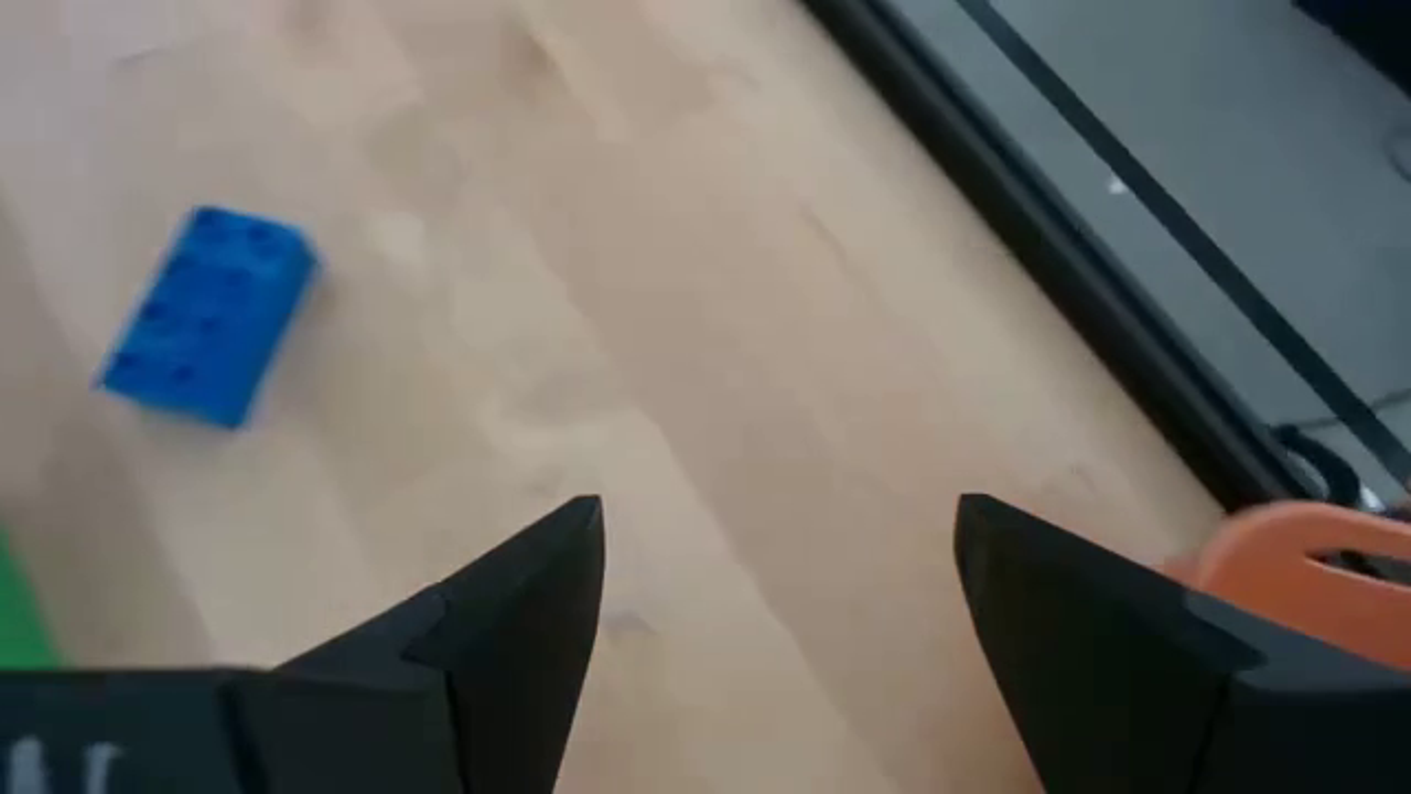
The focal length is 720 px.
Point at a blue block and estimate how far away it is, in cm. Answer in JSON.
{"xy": [210, 312], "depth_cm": 20.2}
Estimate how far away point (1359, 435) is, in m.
1.22
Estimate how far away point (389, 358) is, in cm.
22.6
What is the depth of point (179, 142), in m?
0.24
